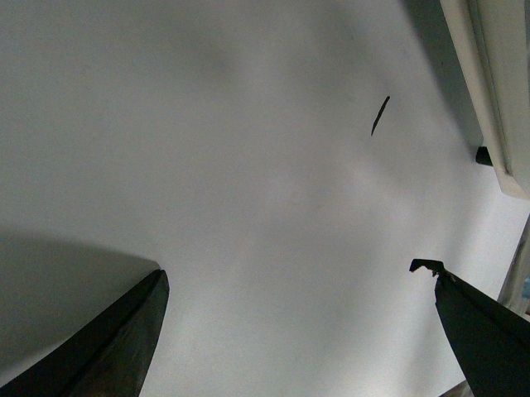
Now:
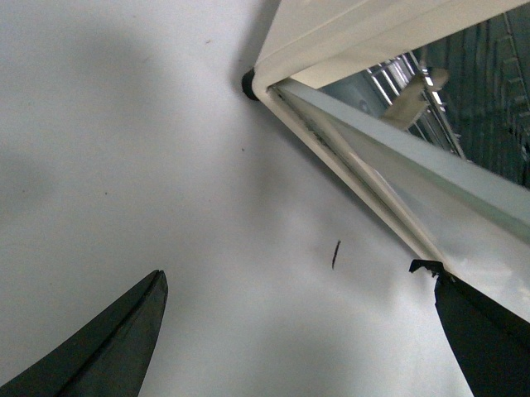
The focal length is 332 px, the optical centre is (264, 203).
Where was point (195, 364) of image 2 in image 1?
[162, 247]
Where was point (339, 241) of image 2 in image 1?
[388, 98]
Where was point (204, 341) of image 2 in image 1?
[178, 216]
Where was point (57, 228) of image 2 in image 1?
out of view
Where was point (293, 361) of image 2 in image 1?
[303, 247]
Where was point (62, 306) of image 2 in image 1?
out of view
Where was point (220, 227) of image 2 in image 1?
[214, 31]
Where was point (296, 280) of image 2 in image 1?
[323, 142]
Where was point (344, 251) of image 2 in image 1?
[391, 112]
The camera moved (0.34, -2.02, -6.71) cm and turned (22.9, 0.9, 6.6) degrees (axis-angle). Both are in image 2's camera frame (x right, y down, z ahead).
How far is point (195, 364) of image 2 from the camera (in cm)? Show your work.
Same point in image 1: (162, 247)
Lens distortion: small
With the camera's turn undone = (162, 247) rotated by (-22.9, -0.9, -6.6) degrees = (155, 413)
Disparity in y = 413 - 364 = 49 px
Pixels from centre = 413 - 203 = 210 px
Depth = (focal length × move down - pixels from centre × move ahead) / disparity = (332 × (-2.02) - 210 × (-6.71)) / 49 = (-670.64 - (-1409.1)) / 49 = 738.46 / 49 = 15.1 cm
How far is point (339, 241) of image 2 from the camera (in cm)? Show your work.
Same point in image 1: (388, 98)
Lens distortion: small
With the camera's turn undone = (388, 98) rotated by (-22.9, -0.9, -6.6) degrees = (371, 222)
Disparity in x = 371 - 339 = 32 px
Pixels from centre = 371 - 264 = 107 px
Depth = (focal length × move right - pixels from centre × move ahead) / disparity = (332 × 0.34 - 107 × (-6.71)) / 32 = (112.88 - (-717.97)) / 32 = 830.85 / 32 = 26.0 cm
